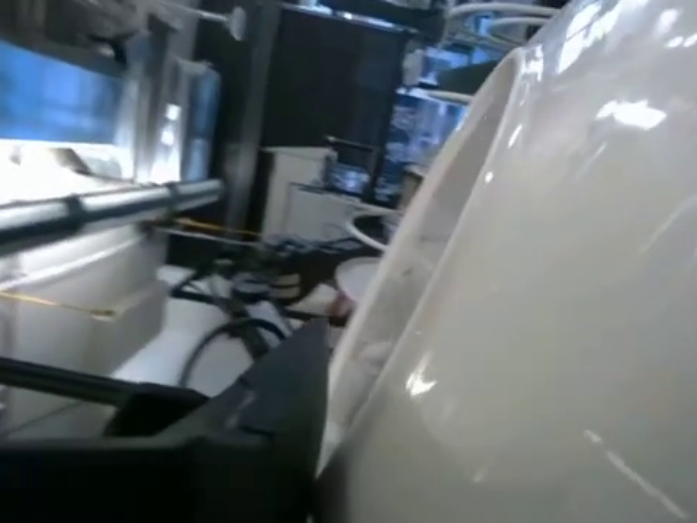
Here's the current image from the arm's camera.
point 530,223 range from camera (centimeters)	6.9
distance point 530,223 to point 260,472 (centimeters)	5.0
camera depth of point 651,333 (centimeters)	5.6
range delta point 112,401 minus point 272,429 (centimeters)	71.5
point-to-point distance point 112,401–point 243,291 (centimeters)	45.5
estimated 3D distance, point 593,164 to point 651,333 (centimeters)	2.6
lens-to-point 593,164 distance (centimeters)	6.8
